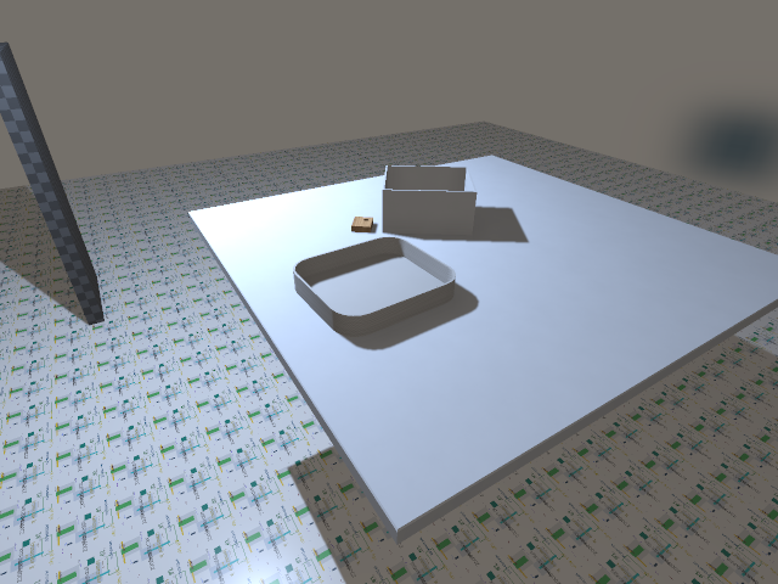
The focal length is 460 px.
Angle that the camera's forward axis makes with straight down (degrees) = 58
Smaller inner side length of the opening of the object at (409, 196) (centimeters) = 19.6
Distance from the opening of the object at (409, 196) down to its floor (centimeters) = 11.1
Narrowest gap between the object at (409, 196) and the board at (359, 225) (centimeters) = 2.7
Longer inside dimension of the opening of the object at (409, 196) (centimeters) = 22.3
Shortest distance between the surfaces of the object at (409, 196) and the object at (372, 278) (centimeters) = 11.6
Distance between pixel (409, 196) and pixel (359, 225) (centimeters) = 15.2
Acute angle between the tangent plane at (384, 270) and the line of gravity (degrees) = 90
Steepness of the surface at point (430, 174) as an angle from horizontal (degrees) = 90
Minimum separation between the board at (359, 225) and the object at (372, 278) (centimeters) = 12.4
